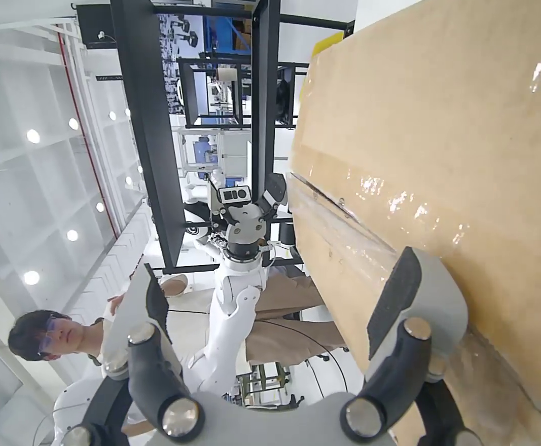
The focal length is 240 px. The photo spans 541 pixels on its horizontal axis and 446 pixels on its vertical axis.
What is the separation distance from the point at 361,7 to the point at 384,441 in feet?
2.079

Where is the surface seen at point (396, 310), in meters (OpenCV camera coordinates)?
(0.041, 0.030, 0.076)

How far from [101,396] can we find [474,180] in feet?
0.459

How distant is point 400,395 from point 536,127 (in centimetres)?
8.3

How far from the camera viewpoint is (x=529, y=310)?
2.37 inches

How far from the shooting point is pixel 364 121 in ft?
0.501

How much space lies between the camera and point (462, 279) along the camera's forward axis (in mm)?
82

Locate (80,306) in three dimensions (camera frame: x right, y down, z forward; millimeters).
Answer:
(-3039, 1352, 3854)

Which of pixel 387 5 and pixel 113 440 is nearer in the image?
pixel 113 440

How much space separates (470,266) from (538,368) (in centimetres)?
3.4

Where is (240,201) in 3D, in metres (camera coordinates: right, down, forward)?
(-0.063, -0.034, 0.499)

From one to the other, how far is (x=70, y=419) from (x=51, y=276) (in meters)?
4.635

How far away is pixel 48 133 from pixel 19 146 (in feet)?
1.995

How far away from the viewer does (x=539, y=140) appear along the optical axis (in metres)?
0.061

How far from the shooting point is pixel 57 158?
4056 mm

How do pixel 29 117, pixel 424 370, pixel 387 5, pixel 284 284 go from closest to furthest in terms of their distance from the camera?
pixel 424 370 → pixel 387 5 → pixel 284 284 → pixel 29 117

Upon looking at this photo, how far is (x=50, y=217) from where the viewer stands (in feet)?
12.774

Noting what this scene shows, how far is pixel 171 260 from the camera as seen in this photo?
0.757 m

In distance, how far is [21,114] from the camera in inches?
135.74

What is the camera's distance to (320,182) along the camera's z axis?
21.7 cm

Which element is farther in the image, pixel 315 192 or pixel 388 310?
pixel 315 192

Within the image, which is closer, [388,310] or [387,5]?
[388,310]

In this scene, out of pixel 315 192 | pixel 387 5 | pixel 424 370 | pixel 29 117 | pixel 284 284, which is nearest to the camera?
pixel 424 370
